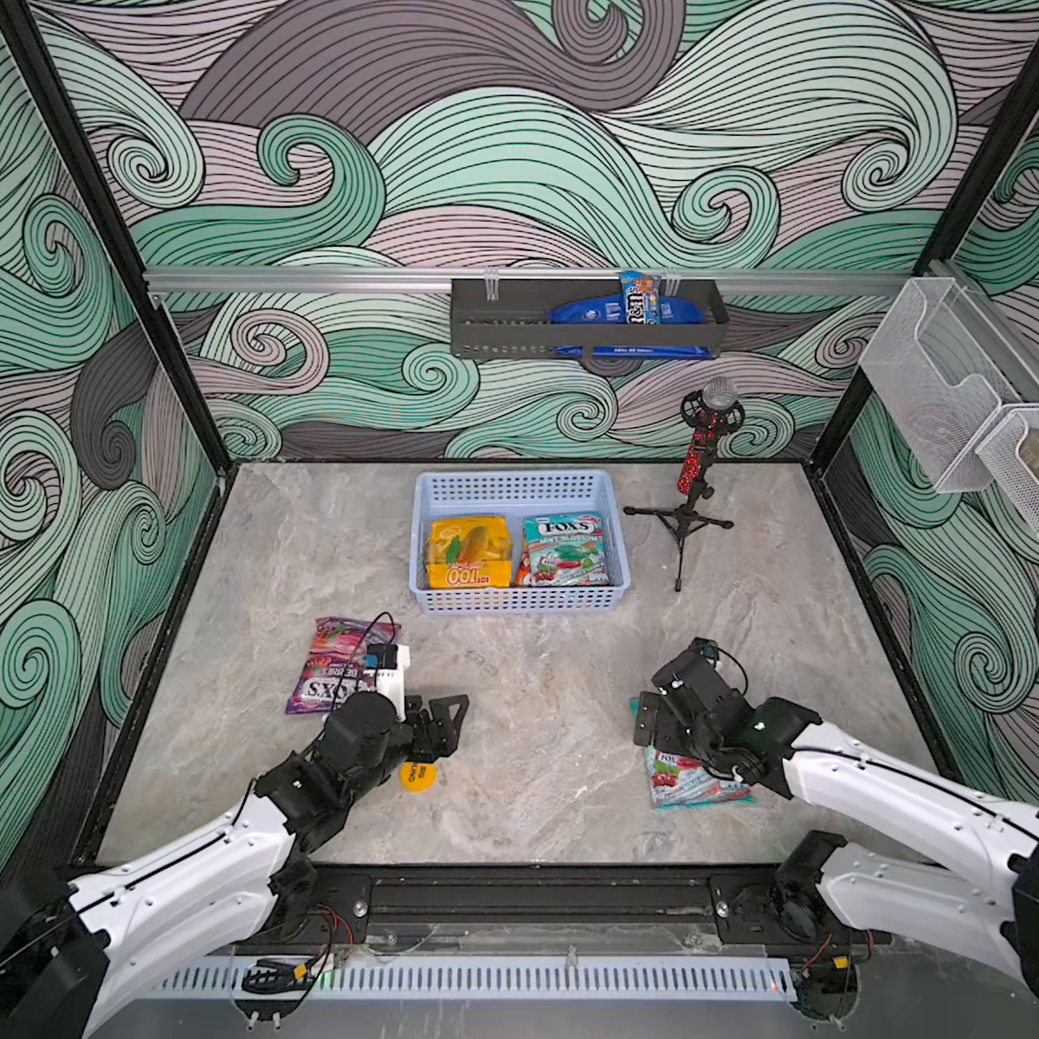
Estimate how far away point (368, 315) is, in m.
1.05
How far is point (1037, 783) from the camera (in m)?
0.79
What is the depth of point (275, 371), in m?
1.12
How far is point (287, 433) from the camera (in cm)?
122.3
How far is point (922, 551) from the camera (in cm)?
99.4
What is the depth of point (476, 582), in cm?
98.8
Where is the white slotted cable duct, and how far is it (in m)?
(761, 979), 0.707 m
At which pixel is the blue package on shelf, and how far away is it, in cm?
(585, 310), 95.0 cm
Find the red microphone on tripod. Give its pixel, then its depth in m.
(716, 407), 0.961 m
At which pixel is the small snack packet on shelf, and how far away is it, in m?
(642, 289), 0.929 m
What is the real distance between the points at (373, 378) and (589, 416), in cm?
41.1
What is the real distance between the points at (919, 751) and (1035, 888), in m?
0.54
